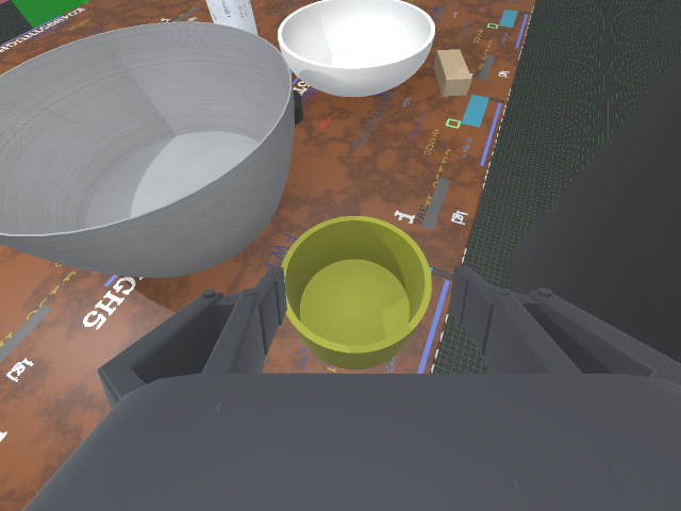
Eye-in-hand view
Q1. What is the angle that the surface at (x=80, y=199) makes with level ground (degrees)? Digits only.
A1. 66

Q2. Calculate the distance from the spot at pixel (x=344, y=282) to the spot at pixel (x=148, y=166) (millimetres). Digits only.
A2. 238

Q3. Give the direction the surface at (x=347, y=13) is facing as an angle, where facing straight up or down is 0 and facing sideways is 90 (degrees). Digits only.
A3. 74

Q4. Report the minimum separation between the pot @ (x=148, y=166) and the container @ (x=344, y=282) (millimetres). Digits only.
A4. 38

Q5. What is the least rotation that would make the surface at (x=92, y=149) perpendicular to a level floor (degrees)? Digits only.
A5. 22

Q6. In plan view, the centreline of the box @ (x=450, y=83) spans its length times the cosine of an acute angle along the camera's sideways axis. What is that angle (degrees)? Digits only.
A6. 90

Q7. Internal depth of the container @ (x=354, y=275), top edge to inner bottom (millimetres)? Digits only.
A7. 49

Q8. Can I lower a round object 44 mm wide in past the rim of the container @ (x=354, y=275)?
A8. Yes.

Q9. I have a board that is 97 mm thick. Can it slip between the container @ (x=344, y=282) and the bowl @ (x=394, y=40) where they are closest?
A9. Yes.

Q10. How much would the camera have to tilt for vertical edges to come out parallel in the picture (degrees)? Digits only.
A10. 59

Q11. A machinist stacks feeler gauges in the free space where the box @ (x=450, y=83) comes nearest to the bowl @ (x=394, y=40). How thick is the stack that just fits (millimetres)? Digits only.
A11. 18

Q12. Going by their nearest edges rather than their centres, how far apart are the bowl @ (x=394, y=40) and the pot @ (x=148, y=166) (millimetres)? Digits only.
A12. 65

